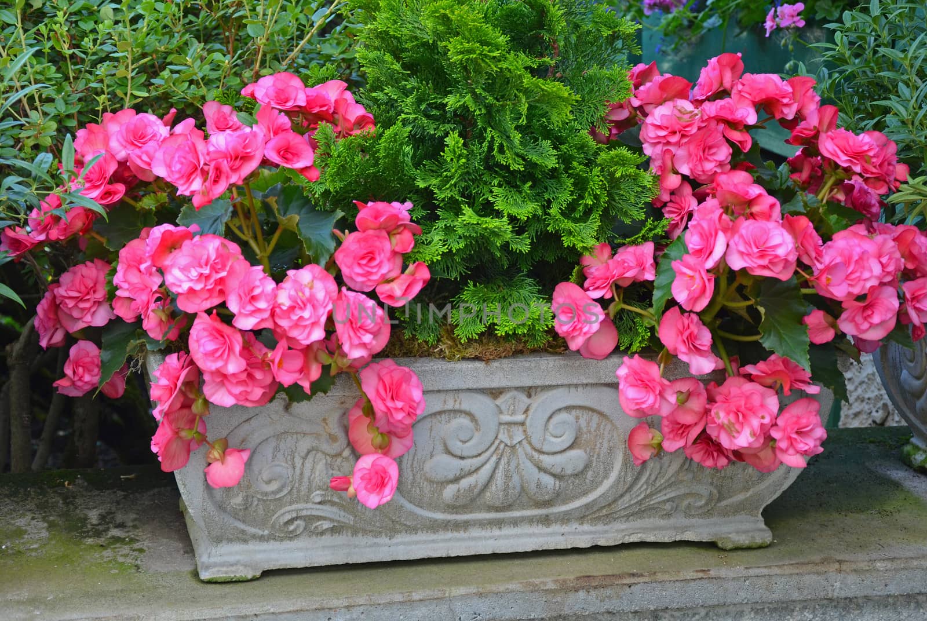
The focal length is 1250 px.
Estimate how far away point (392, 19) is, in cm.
114.9
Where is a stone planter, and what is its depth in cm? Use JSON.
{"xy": [466, 475], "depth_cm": 116.8}
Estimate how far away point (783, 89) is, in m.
1.19
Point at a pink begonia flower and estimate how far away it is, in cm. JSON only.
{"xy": [304, 305], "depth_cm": 102.0}
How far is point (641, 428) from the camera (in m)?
1.15
